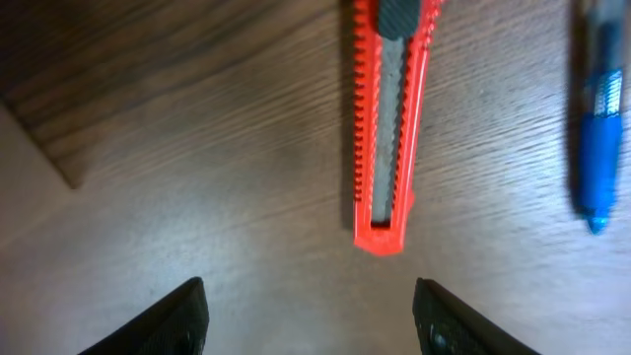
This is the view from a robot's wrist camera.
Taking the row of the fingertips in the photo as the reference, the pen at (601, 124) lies above it.
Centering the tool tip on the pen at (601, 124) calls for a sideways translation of 10.2 centimetres right.
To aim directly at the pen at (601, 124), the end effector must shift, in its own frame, up.
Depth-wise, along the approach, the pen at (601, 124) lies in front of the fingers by 3.8 centimetres.
